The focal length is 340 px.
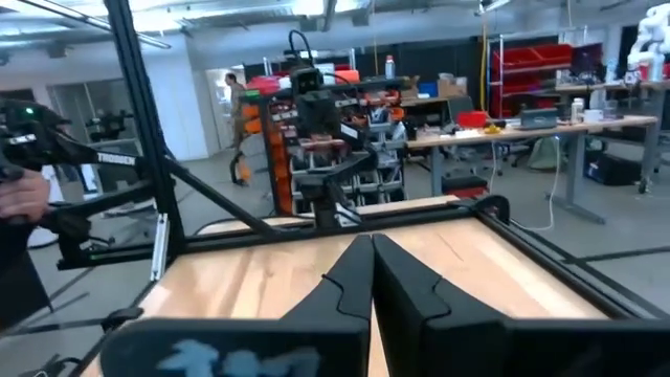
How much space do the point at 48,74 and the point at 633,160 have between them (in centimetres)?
677.8

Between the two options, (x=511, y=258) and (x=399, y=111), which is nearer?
(x=511, y=258)

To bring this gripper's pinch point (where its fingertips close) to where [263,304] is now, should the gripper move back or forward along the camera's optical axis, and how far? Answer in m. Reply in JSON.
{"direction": "forward", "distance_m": 0.460}

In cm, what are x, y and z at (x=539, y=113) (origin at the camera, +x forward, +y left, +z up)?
(239.1, -144.9, 54.8)

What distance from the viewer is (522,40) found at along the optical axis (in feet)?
13.18

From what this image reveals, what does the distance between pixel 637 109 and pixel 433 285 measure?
13.202 ft

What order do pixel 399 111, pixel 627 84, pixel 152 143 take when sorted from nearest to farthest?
pixel 152 143 < pixel 399 111 < pixel 627 84

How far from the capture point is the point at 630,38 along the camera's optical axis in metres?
4.19

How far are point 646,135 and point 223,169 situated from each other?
4484mm

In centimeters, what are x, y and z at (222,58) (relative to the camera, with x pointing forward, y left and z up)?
(466.3, 157.6, 183.4)

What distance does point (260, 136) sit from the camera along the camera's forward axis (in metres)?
2.65

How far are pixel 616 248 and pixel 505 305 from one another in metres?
2.41

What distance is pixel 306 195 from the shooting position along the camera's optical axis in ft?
2.65

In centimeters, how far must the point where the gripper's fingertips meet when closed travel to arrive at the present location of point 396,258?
2.6

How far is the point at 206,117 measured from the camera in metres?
4.83

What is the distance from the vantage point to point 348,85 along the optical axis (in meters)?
2.15

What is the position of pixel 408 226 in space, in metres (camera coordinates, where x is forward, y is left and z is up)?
(0.810, -0.174, -0.087)

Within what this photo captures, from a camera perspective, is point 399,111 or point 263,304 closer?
point 263,304

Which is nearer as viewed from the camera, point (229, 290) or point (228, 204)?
point (229, 290)

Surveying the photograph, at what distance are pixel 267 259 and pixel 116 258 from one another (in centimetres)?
37.6

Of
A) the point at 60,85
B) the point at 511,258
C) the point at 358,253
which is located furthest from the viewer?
the point at 60,85

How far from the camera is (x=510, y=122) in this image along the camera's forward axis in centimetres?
260.6

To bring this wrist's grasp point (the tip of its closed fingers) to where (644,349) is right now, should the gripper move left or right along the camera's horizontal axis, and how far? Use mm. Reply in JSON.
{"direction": "right", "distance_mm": 21}

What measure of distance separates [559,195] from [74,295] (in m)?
4.07

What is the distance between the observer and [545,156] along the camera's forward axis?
3744 millimetres

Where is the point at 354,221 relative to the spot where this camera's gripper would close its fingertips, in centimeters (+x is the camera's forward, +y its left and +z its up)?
(72.0, -3.4, -5.7)

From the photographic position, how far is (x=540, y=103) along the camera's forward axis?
374.8 centimetres
